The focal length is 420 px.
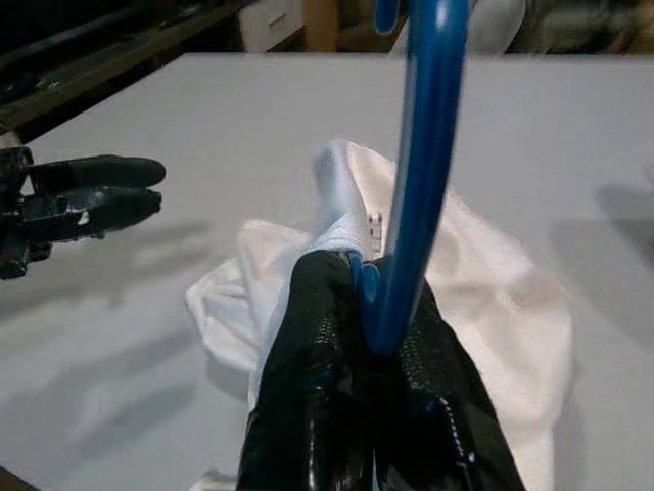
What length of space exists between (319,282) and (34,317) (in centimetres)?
30.3

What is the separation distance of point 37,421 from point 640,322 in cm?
34.6

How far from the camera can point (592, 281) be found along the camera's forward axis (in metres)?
0.253

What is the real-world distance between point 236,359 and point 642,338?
22.2 cm

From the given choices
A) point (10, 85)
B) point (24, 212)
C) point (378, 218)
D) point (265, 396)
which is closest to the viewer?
point (265, 396)

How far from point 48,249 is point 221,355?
0.375 feet

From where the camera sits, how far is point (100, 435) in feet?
0.727

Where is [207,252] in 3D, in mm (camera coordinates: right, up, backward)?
(-91, -10, -319)

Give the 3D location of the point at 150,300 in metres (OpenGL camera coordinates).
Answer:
(-0.124, -0.043, -0.289)

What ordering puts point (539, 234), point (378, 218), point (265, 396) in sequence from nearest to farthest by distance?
point (265, 396)
point (378, 218)
point (539, 234)

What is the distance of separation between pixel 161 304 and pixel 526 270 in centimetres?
23.2

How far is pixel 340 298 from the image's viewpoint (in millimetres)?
69

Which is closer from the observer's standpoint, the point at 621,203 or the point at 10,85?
the point at 621,203

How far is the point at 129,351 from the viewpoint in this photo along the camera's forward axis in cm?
26.0

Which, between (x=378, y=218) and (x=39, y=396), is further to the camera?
(x=39, y=396)

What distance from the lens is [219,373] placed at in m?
0.241

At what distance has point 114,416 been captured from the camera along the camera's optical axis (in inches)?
8.99

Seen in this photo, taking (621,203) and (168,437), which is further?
(621,203)

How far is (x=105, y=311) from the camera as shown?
286 millimetres

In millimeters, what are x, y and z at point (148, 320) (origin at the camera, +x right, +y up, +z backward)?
(-120, -55, -276)

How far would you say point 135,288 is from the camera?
0.299 metres

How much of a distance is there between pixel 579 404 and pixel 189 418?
200mm

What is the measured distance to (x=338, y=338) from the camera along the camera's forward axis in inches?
2.40
